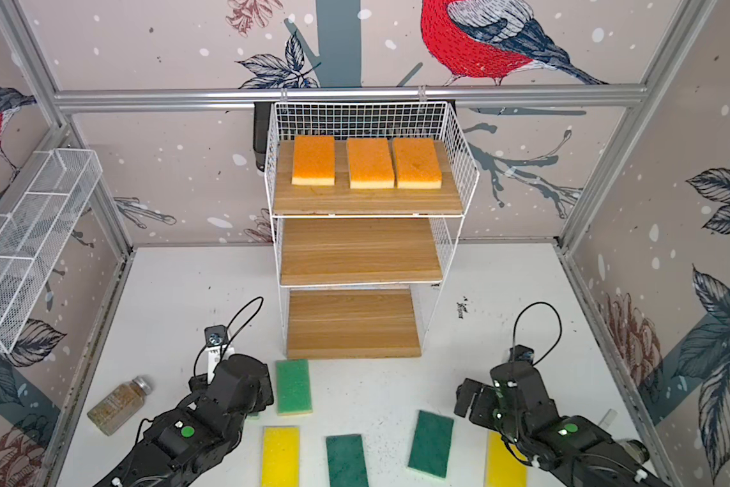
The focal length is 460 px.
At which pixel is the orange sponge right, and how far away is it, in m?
(417, 165), 0.747 m
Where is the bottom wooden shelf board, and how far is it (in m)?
(322, 324), 1.060 m
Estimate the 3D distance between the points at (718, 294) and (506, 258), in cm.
47.1
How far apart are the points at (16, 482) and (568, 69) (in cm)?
132.1
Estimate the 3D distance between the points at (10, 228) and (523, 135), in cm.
103.5
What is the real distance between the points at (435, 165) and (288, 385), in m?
0.52
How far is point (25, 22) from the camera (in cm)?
83.7
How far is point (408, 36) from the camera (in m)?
0.89
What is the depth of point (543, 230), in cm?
123.9
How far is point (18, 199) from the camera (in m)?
0.81
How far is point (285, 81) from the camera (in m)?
0.96
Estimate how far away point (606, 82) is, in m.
0.95
